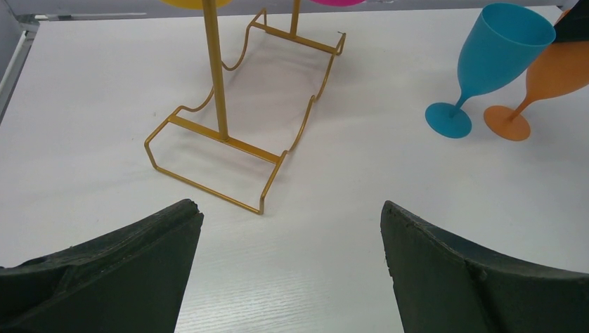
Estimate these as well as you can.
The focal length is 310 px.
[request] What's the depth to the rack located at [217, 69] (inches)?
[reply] ~11.1 inches
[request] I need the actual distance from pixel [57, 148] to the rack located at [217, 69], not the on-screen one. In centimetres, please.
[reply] ~27.5 centimetres
